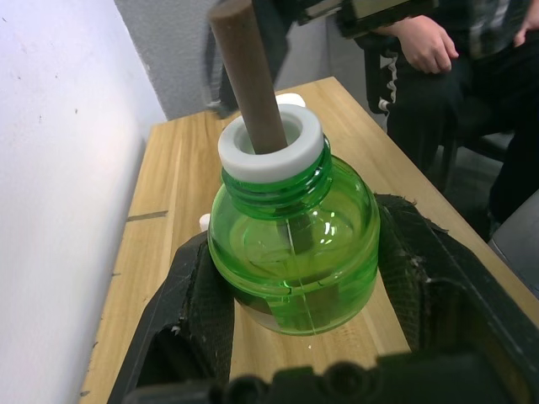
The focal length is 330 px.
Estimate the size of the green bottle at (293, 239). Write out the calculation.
Real span: about 5.6 cm
Edge pixels: (288, 333), (301, 107)
Span in the image = sqrt((301 - 288)^2 + (333 - 107)^2) = 226 px
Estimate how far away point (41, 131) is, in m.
0.25
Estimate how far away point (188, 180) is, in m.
0.34
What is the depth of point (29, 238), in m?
0.22
